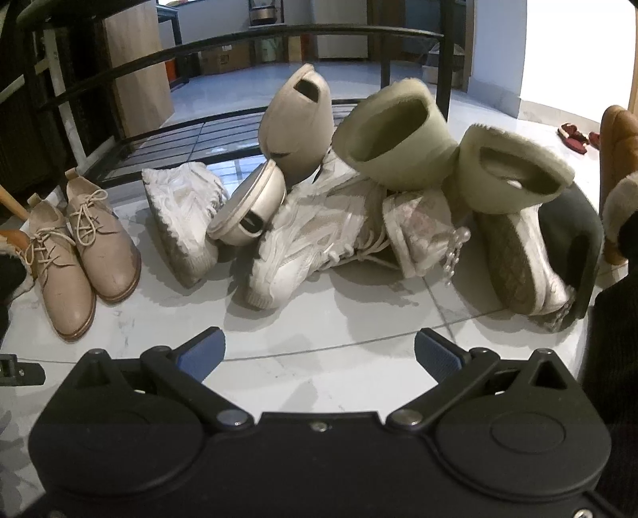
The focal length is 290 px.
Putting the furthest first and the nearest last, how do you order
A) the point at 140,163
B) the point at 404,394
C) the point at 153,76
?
the point at 153,76, the point at 140,163, the point at 404,394

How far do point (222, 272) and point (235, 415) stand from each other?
31.8 centimetres

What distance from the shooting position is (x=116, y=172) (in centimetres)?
64.0

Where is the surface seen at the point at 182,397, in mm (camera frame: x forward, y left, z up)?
(60, 33, -34)

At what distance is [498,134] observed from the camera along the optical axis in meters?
0.17

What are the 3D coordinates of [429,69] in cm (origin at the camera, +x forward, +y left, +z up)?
(129.5, -61.3, 103.7)

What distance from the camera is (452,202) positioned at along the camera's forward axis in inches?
11.53

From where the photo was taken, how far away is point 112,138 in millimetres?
649

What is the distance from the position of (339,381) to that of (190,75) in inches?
113.47

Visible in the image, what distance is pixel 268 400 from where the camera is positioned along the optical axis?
23.8 centimetres

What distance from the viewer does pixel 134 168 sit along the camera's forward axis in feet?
2.10

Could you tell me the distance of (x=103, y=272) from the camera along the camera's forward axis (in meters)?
0.32

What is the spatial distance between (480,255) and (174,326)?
1.256 feet

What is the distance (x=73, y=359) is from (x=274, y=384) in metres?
0.27

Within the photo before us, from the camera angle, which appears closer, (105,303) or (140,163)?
(105,303)

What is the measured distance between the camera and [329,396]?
0.785ft

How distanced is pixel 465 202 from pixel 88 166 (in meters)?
0.80

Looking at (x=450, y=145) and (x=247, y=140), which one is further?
(x=247, y=140)

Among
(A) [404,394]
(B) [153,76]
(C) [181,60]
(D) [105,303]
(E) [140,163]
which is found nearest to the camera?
(A) [404,394]

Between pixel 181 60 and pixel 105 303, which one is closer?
pixel 105 303

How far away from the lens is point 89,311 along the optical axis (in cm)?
29.7

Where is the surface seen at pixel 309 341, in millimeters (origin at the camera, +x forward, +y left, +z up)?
(281, 8, -81)

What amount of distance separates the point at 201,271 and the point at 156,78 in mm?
1019
